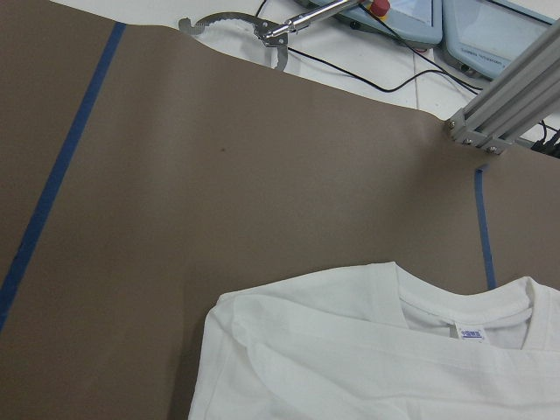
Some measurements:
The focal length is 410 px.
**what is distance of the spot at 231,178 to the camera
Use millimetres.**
356 mm

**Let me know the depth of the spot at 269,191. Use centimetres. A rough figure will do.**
36 cm

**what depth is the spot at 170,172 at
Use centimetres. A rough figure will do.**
34 cm

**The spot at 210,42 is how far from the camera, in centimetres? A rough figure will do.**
55 cm

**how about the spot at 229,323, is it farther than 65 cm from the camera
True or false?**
False

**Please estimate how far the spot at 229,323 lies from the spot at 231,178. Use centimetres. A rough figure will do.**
13 cm

